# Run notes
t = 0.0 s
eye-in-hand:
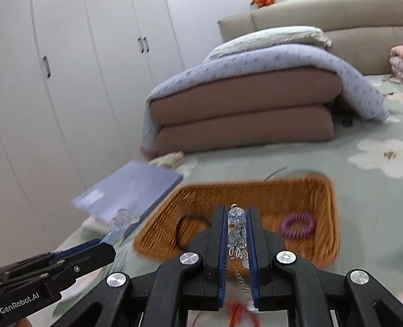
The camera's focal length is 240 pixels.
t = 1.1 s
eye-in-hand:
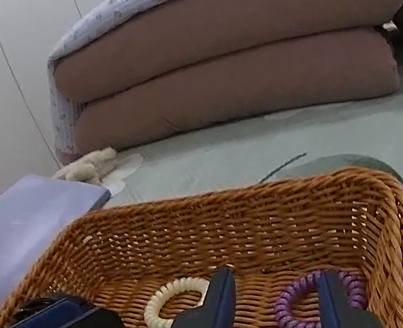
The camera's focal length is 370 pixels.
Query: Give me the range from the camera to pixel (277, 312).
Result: about 20.0 centimeters
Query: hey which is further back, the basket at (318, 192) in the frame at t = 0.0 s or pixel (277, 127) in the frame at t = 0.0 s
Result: pixel (277, 127) in the frame at t = 0.0 s
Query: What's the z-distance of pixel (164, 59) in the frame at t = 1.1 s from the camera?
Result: about 58.5 centimeters
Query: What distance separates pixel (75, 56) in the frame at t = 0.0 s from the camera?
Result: about 117.3 centimeters
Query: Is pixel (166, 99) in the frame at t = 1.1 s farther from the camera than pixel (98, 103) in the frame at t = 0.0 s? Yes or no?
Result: no
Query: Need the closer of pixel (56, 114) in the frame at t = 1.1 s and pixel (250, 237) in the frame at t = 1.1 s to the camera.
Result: pixel (250, 237) in the frame at t = 1.1 s
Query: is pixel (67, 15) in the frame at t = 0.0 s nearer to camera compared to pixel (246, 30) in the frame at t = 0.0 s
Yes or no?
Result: yes
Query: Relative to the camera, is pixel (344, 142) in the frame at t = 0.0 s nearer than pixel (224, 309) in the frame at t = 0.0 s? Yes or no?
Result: no
